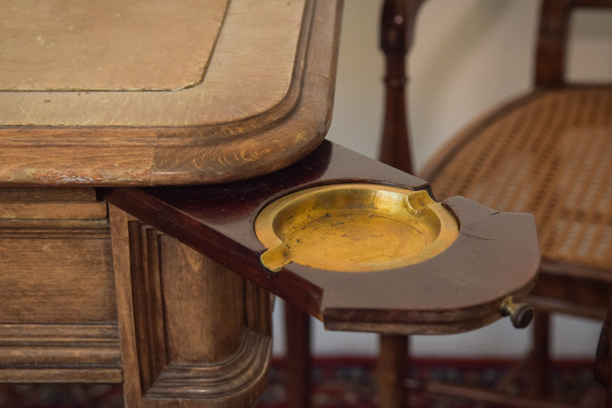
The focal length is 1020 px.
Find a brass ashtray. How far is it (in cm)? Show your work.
Position in the image: (353, 228)
Edge pixels: (256, 231), (456, 224)
Size in pixels = sqrt((456 - 256)**2 + (231 - 224)**2) = 200 px
True size ~ 11.0 cm
Distance = focal length * true size / size in pixels = 1020 * 11.0 / 200 = 56.1 cm
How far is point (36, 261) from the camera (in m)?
0.600
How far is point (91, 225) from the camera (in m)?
0.583
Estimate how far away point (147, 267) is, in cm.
58.8
